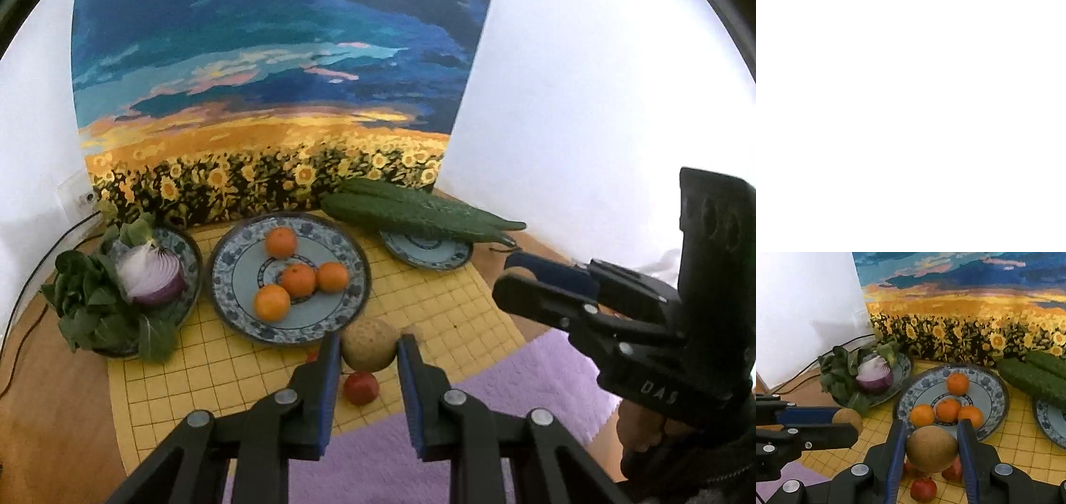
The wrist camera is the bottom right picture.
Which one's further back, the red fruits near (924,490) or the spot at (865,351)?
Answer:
The spot at (865,351) sits farther back.
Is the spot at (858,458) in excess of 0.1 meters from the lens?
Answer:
yes
